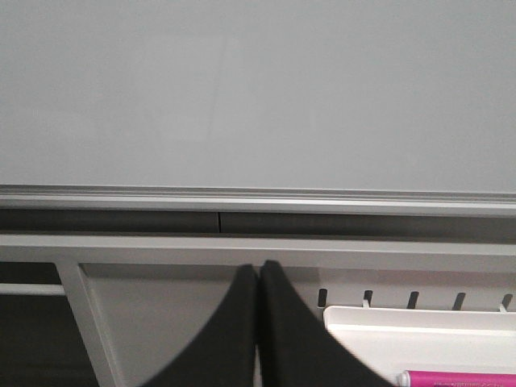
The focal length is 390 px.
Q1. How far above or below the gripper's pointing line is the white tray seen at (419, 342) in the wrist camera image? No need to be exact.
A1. 8 inches down relative to the gripper axis.

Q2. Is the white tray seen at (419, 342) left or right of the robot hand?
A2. Looks like right.

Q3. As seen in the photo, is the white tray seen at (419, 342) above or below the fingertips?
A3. In the photo, the white tray seen at (419, 342) is below the fingertips.

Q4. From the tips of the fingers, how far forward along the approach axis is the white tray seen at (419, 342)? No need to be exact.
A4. 8 inches in the pointing direction.

